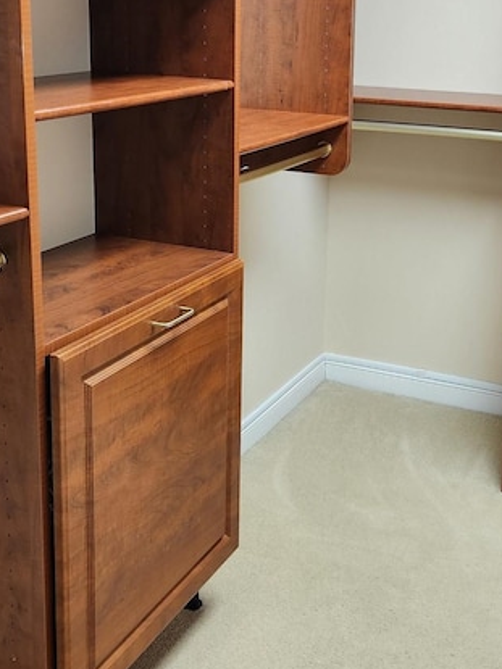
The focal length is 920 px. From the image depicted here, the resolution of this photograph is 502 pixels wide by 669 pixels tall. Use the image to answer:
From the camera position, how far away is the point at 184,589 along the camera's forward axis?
200 centimetres

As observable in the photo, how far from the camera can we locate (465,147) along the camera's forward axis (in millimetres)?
3020

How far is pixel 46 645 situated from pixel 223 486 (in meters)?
0.56

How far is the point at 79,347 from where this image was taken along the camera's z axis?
1.50m

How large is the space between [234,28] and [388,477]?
1.57m

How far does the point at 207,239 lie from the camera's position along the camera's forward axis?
194 cm

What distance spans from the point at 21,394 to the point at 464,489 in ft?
5.51

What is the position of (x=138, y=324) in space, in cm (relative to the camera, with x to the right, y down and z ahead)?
(-20, -2, 163)

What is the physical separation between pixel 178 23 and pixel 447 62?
4.64ft

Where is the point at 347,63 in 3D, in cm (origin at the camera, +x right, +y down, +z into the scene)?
(25, -71, 234)

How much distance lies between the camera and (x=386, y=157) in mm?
3160

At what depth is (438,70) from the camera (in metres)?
2.98

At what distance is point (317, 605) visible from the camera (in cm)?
230

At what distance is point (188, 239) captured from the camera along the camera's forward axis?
1964 millimetres

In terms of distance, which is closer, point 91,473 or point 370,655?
point 91,473

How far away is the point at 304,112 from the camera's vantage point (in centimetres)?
246

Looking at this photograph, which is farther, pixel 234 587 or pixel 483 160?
pixel 483 160

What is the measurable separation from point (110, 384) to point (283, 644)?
34.9 inches

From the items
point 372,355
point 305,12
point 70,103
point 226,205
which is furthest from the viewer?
point 372,355

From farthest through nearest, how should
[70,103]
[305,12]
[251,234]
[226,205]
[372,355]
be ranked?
[372,355] → [251,234] → [305,12] → [226,205] → [70,103]

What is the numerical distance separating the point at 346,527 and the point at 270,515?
0.22 metres

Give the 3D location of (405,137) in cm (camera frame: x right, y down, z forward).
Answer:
(54, -68, 311)
